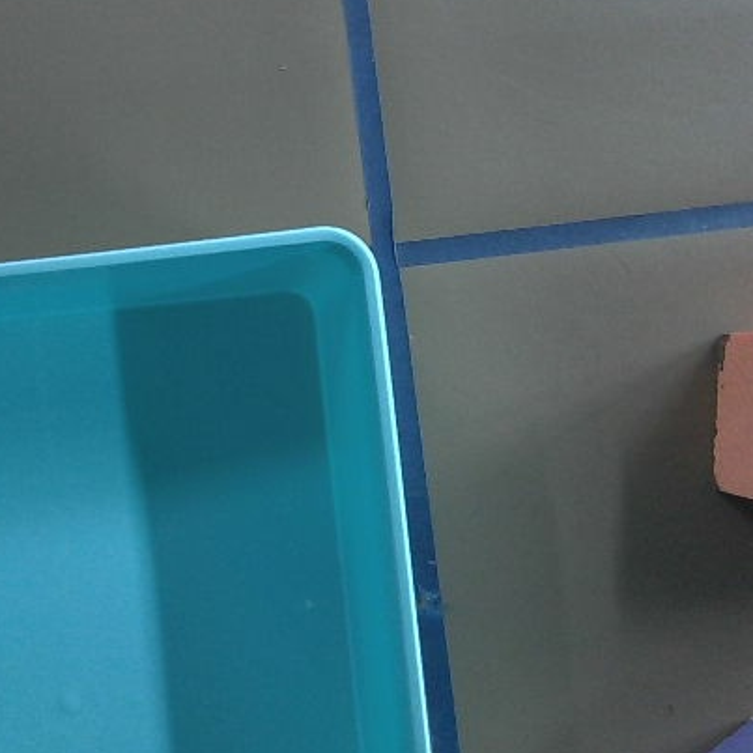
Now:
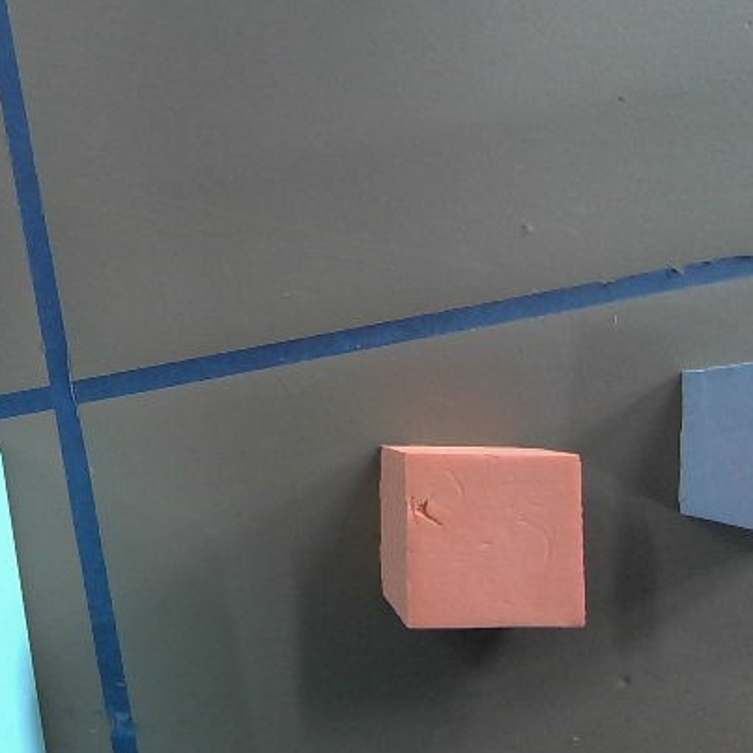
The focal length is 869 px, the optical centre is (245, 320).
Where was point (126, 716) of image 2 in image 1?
[434, 596]
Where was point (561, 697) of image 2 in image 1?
out of view
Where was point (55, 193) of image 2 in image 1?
[388, 39]
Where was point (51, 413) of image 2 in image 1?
hidden
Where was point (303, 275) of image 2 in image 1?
[651, 146]
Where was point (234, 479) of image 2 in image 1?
[563, 358]
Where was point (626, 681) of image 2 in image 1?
out of view
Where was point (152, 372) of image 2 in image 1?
[481, 239]
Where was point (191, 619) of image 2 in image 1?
[509, 501]
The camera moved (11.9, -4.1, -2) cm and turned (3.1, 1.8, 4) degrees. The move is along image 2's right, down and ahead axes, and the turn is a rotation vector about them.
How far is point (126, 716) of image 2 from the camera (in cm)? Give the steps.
Match in image 1: (434, 596)
Lens distortion: small
With the camera's turn undone = (434, 596) rotated by (-3.1, -1.8, -4) degrees = (429, 633)
Shift in x = 429 - 126 = 303 px
Pixels from centre = 429 - 245 = 184 px
Depth = (focal length · move right - pixels from centre · move ahead) / shift = (869 · 11.9 - 184 · (-2)) / 303 = (10341.1 - (-368)) / 303 = 10709.1 / 303 = 35.3 cm
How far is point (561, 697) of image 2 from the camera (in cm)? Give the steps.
Match in image 1: out of view, so can't triangulate
Depth by eye ≈ 35.8 cm
